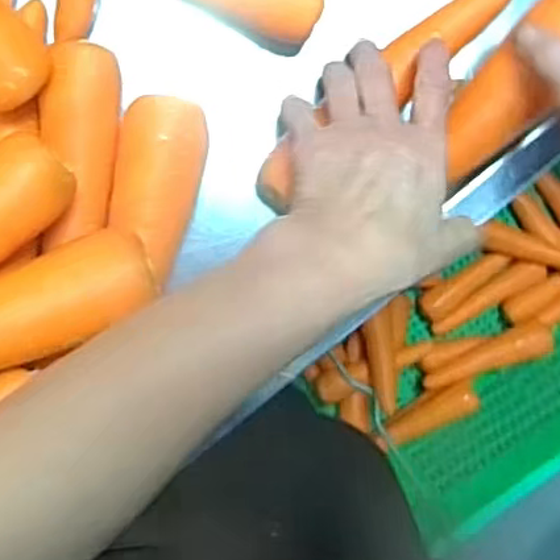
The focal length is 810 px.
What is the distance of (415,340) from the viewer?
130.8cm

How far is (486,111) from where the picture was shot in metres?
0.442

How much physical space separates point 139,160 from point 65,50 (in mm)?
72

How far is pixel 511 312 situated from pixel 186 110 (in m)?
0.963

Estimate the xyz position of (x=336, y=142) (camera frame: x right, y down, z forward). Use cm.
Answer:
(2.8, -7.0, 40.1)

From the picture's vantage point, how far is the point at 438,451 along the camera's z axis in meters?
1.216

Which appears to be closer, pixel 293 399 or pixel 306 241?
pixel 306 241

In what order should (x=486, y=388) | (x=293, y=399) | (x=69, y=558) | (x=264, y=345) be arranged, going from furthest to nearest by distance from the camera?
(x=486, y=388), (x=293, y=399), (x=264, y=345), (x=69, y=558)

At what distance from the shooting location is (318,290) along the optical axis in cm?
36.6

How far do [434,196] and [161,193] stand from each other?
14.9 centimetres

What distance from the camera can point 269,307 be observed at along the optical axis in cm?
35.8

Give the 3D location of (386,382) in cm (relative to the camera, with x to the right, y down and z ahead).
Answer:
(15.4, 14.5, 122.8)

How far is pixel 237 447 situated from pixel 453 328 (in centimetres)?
57.7

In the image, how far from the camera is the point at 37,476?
30.1cm

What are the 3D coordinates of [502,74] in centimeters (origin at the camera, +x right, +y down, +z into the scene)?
(12.1, -11.3, 43.5)

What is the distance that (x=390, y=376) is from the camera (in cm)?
124.0

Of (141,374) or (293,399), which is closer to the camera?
(141,374)

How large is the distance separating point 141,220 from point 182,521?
17.96 inches

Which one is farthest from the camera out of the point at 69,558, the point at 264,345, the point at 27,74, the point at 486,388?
the point at 486,388

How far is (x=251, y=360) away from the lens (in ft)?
1.170

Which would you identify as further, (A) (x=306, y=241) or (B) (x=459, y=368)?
(B) (x=459, y=368)

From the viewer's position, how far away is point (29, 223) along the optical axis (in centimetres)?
40.4

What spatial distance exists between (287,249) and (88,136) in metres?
0.153
